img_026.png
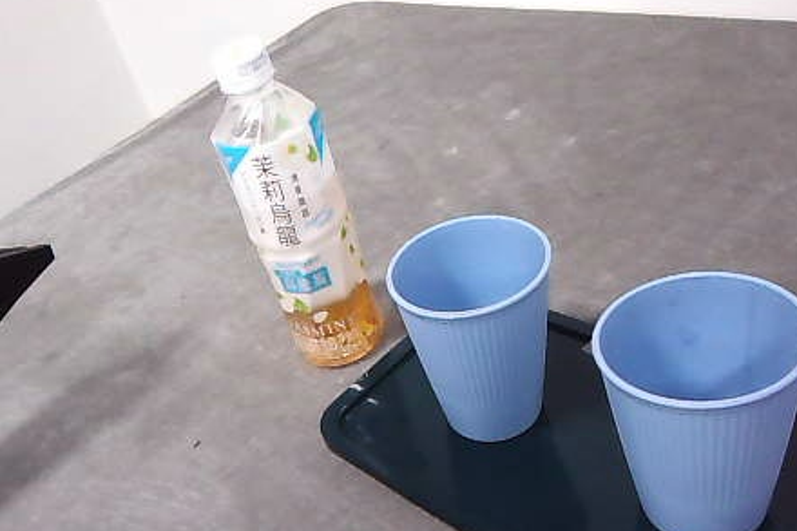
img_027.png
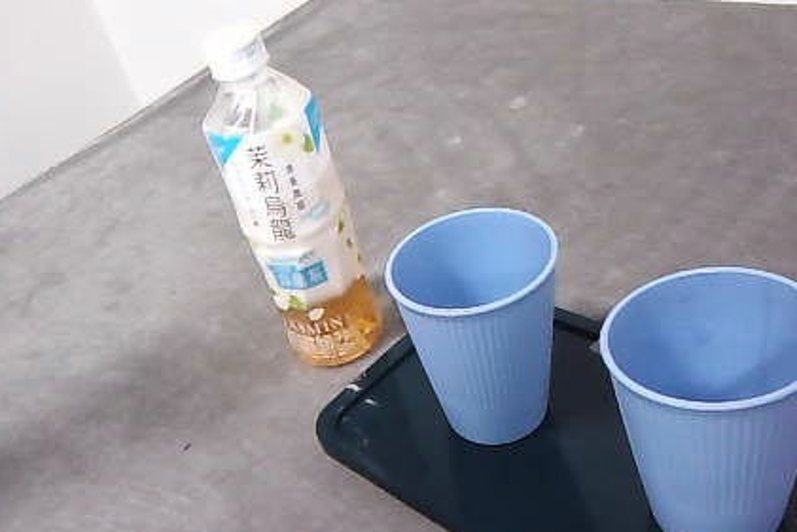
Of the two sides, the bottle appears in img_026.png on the left.
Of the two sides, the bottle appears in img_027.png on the left.
